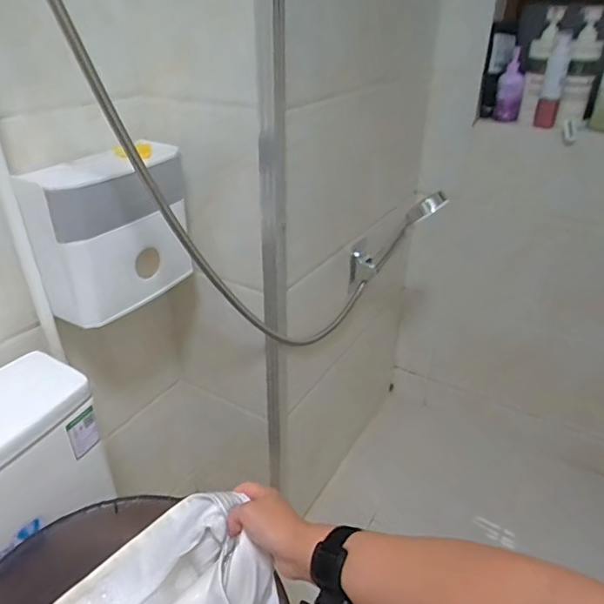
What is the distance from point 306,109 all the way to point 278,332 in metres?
0.472

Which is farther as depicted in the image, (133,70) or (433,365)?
(433,365)

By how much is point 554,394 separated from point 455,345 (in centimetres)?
29.4

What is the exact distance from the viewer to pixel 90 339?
98.9 centimetres

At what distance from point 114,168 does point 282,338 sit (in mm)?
401

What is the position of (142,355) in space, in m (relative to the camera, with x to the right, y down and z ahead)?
(-0.341, 0.114, 1.050)

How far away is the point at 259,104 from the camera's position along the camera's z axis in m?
0.712

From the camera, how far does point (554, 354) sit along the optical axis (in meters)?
1.288

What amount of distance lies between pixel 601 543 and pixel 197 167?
4.459 ft

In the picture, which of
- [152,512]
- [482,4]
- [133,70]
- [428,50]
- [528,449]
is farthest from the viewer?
[528,449]

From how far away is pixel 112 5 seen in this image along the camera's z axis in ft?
2.489

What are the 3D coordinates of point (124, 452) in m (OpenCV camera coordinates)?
(-0.389, 0.328, 1.078)

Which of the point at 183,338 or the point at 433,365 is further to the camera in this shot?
the point at 433,365

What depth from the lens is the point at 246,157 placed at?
0.770m

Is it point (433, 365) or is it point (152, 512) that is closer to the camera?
point (152, 512)

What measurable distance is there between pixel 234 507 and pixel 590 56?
1354mm

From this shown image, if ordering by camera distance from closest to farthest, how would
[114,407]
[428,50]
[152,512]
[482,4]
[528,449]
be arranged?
[152,512], [114,407], [482,4], [428,50], [528,449]

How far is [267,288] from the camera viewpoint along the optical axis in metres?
0.855

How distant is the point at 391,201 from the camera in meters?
1.446

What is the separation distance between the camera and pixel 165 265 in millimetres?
779

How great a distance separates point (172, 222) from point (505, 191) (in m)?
0.918

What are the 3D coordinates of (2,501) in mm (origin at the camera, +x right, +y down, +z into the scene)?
(-399, 266, 656)

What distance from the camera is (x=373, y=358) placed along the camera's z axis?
1.684 m
